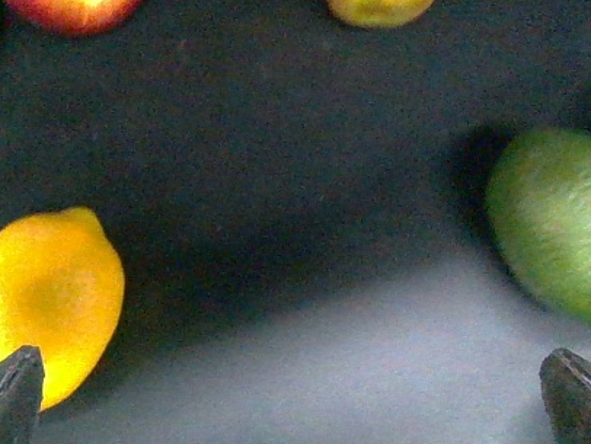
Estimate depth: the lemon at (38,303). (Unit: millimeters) The depth is 204 millimeters.
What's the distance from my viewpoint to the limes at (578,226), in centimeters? Its depth is about 22 centimeters.
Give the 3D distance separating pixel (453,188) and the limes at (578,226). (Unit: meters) It's about 0.06 meters.
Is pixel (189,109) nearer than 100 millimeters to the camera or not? no
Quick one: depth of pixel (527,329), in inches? I'd say 10 inches.
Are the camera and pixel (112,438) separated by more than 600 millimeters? no
